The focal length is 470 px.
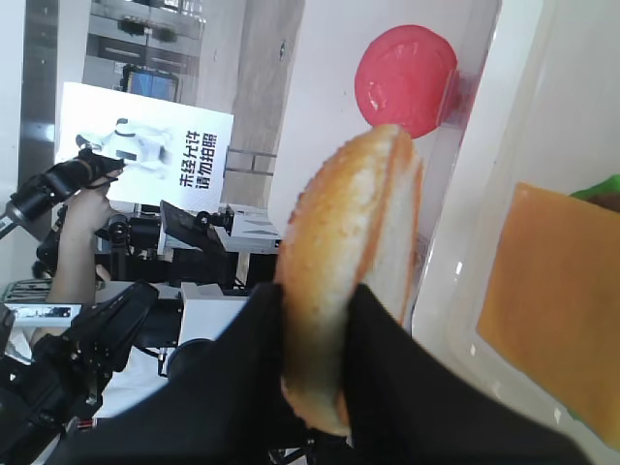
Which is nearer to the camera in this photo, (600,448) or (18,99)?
(600,448)

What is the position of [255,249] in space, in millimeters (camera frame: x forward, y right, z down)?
(1741, -212, 119)

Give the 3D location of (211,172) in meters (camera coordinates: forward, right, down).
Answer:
(3.004, -0.642, -0.282)

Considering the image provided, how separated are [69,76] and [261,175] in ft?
7.406

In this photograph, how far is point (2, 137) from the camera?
12.959ft

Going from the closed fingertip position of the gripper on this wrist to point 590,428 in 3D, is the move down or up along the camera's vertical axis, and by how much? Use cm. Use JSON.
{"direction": "down", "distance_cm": 5.9}

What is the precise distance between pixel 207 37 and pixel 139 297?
4784 millimetres

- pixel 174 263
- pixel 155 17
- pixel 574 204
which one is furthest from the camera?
pixel 155 17

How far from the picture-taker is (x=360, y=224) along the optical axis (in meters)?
0.110

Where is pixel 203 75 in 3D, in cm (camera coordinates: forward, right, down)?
(482.4, -110.6, -144.6)

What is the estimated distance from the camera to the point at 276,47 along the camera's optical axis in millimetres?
3890

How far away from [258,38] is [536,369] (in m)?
4.532

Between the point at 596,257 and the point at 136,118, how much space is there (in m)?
2.890

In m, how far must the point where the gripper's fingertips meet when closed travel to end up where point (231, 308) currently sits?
0.919

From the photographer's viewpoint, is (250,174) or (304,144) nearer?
(304,144)

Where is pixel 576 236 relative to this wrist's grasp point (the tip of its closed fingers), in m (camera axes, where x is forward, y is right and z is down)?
(0.078, 0.112, -0.017)

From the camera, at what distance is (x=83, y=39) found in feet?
14.058

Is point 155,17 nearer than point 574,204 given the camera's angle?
No

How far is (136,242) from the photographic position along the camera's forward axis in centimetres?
158.0

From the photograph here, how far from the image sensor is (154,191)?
9.597 ft

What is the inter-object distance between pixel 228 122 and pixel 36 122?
2.175 meters

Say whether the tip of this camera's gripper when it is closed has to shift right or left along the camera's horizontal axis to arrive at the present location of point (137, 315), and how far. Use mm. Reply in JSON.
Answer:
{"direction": "left", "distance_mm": 161}

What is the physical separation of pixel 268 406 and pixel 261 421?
0.053 ft

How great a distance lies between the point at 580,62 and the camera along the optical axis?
262 millimetres

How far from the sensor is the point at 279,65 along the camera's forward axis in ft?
12.505

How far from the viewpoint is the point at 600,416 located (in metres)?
0.185

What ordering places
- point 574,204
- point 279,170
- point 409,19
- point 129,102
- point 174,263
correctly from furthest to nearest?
1. point 129,102
2. point 174,263
3. point 279,170
4. point 409,19
5. point 574,204
